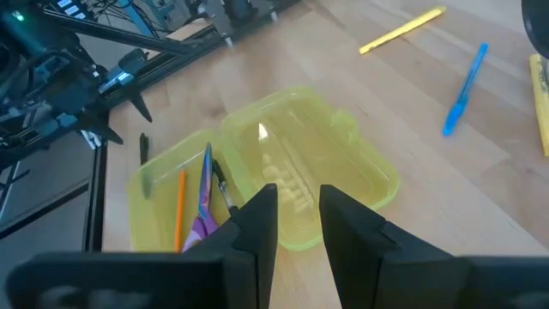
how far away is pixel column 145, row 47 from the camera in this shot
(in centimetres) approximately 59.1 cm
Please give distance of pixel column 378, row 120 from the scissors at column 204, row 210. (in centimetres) approximately 24.0 cm
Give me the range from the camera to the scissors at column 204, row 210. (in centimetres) approximately 33.3 cm
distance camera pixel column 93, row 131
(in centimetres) approximately 41.9 cm
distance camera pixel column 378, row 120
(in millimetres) approximately 344 mm
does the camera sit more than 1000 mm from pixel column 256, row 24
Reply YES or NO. NO
